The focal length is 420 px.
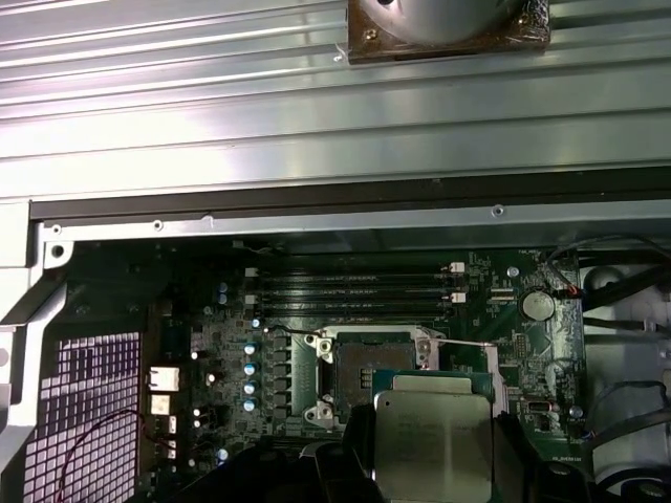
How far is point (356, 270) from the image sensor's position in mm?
308

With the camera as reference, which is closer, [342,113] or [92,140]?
[342,113]

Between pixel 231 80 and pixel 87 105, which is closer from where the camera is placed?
pixel 231 80

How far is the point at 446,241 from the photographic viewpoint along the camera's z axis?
26.8 cm

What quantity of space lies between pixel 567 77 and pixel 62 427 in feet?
1.35

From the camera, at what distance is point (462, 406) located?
0.434 ft

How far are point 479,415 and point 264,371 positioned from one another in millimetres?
211

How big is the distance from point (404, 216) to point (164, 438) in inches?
10.28

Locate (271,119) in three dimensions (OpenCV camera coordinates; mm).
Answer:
(-54, -121, 360)

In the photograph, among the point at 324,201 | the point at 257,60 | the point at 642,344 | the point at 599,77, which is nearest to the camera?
the point at 324,201

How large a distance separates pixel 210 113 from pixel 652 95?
0.35m

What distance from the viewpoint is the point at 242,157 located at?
361mm

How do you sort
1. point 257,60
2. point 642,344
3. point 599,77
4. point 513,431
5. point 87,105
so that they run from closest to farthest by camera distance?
point 513,431 < point 642,344 < point 599,77 < point 257,60 < point 87,105

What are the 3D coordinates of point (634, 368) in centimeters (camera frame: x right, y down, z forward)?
(20.9, 7.5, 28.4)

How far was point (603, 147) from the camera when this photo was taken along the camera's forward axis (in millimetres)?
307

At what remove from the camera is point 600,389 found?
0.932ft

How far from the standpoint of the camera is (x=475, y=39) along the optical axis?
325 millimetres

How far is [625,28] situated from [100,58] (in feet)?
1.51

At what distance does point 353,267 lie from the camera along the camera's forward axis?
1.013ft

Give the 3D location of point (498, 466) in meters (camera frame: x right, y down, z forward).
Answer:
(0.048, 0.061, 0.121)

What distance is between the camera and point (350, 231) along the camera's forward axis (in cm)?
16.6

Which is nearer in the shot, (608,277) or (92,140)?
(608,277)

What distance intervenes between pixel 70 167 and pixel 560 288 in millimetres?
434
